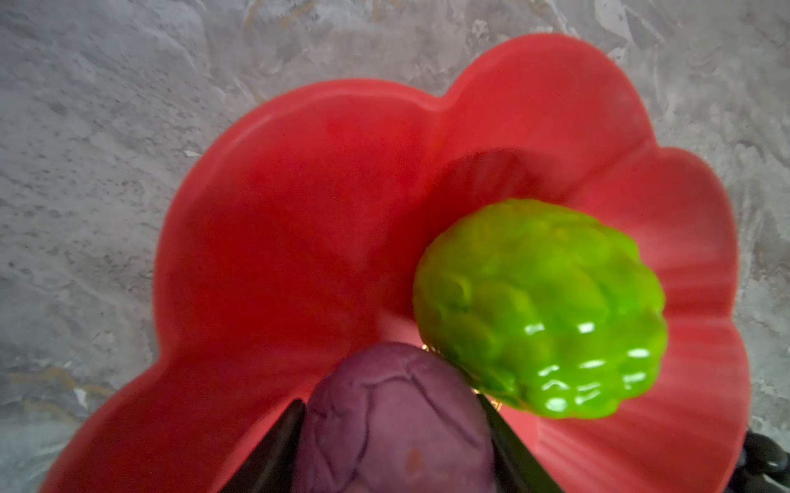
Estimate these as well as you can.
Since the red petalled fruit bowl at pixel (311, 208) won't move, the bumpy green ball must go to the left in the image to meet it.
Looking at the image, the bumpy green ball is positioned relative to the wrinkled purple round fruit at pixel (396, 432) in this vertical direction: up.
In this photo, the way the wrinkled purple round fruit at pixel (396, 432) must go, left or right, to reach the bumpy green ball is right.
